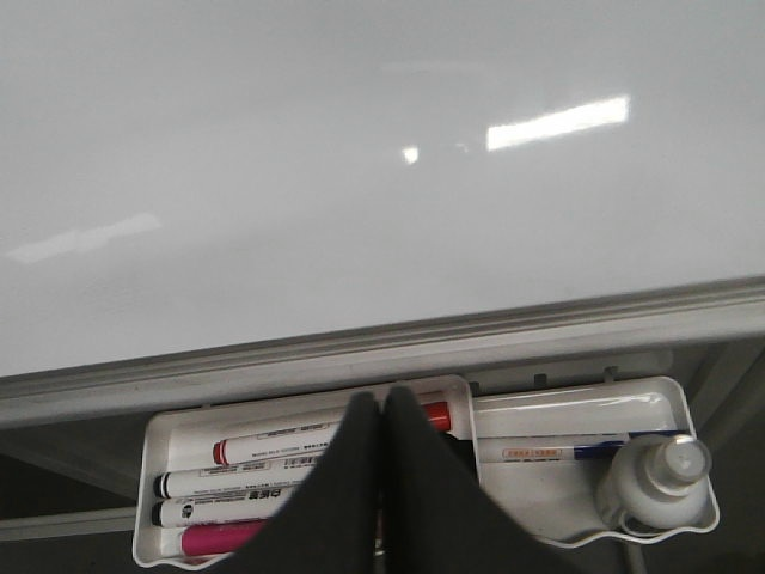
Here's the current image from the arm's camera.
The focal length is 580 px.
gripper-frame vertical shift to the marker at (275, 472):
0.154 meters down
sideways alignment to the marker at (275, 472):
0.062 meters left
